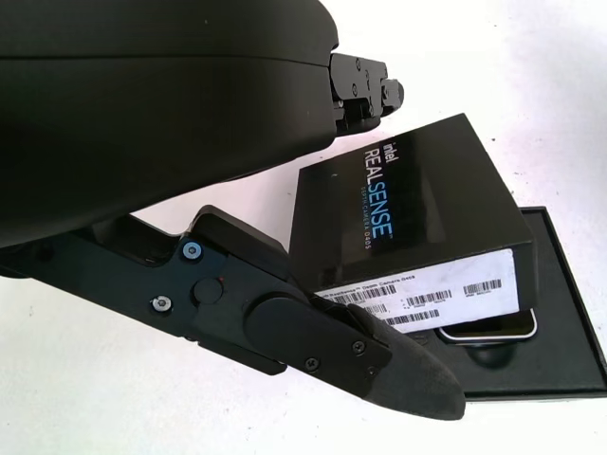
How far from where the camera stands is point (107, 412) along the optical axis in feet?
0.71

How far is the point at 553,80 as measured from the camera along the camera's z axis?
259mm

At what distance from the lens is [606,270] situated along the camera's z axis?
0.21 m

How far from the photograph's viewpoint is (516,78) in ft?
0.87

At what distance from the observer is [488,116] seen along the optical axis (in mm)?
256

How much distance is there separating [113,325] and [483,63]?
316 millimetres

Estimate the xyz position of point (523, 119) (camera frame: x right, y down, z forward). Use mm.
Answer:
(150, -71, 252)

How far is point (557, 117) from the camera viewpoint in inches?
9.79

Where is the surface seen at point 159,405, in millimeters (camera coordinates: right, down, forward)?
(-84, 106, 216)

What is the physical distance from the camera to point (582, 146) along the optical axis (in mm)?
238

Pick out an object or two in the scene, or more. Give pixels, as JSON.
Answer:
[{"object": "white barcode label", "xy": [417, 295]}]

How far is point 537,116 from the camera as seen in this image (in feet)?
0.82
